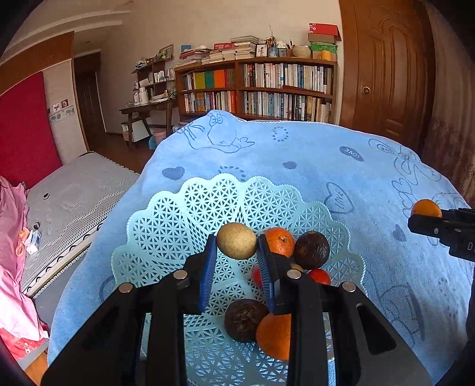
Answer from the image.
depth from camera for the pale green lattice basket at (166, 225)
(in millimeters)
181 millimeters
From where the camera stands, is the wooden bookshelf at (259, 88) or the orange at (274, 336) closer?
the orange
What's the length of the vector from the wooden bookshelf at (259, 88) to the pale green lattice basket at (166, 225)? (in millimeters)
1510 millimeters
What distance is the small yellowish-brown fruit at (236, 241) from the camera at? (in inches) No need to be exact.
4 inches
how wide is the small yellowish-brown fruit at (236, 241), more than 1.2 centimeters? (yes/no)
yes
